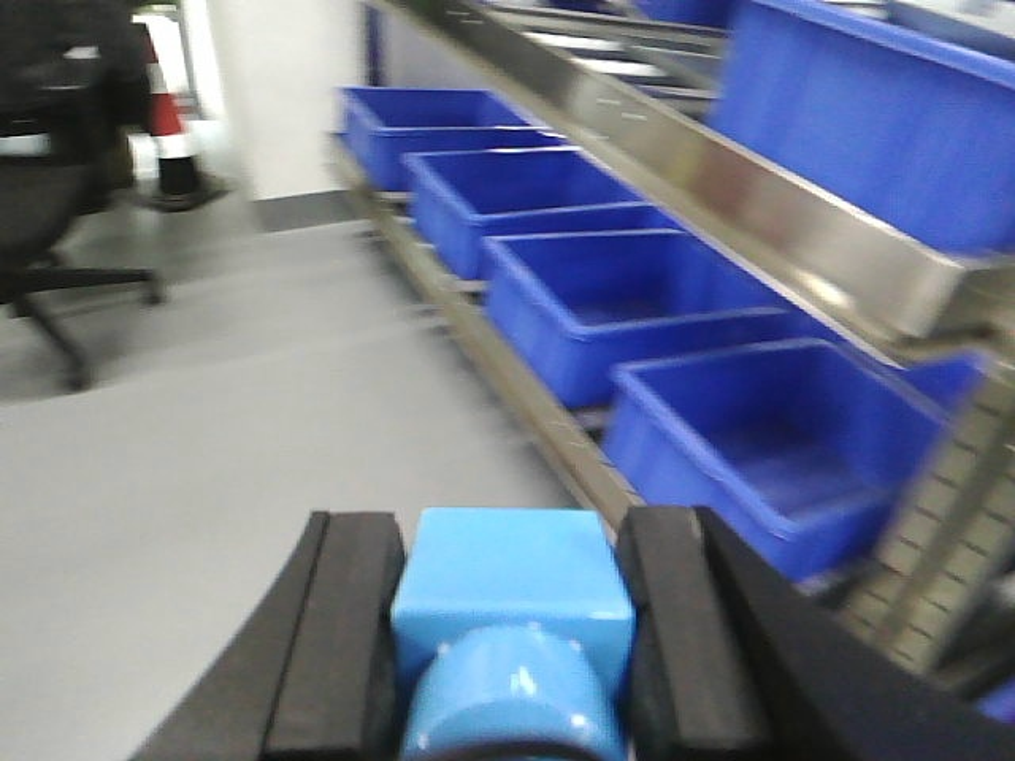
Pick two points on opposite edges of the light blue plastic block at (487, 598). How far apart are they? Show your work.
Real size ≈ 3.0 cm
Edge pixels: (397, 594), (630, 605)
Apparent size = √((630 − 397)² + (605 − 594)²) = 233 px
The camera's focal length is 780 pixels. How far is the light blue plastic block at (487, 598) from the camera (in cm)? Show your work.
Depth = focal length × real size ÷ apparent size = 780 × 3.0 ÷ 233 = 10.0 cm
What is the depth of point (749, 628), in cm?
8.8
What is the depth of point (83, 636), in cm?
133.5
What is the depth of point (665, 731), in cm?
8.1
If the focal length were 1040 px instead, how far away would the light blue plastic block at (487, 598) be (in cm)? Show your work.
Depth = focal length × real size ÷ apparent size = 1040 × 3.0 ÷ 233 = 13.4 cm
